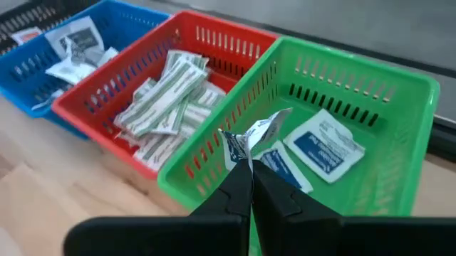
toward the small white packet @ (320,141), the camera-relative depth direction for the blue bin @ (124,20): closer
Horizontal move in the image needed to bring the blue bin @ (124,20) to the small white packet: right.
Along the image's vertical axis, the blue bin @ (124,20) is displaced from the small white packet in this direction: up.
